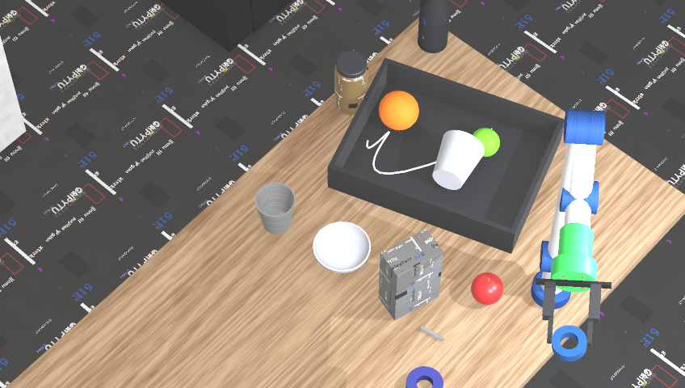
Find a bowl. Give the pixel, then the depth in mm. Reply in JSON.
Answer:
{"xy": [342, 246], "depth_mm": 3365}

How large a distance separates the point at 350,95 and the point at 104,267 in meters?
1.187

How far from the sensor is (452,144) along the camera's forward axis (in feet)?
11.151

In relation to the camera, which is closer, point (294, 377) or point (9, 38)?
point (294, 377)

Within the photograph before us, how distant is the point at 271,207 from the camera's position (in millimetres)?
3401

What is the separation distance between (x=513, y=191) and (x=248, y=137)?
1338 mm

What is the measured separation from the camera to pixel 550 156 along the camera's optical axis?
3.424 metres

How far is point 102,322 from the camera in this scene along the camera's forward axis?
327.7 centimetres

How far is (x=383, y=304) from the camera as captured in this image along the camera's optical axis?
3297 mm

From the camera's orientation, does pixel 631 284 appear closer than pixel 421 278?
No

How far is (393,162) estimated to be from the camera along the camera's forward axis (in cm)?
347.7

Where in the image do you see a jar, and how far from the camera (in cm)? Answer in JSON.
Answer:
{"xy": [350, 81], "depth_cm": 343.8}

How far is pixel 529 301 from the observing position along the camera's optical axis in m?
3.304

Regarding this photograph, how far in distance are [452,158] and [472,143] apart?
0.053m

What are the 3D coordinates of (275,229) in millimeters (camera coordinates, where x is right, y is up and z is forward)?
(-135, -70, 3363)

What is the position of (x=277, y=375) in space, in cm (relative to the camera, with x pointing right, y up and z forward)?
(-12.4, -34.6, 321.5)

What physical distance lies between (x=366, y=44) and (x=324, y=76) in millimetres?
165

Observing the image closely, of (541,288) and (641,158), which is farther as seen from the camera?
(641,158)

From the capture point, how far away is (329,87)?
4.714 metres
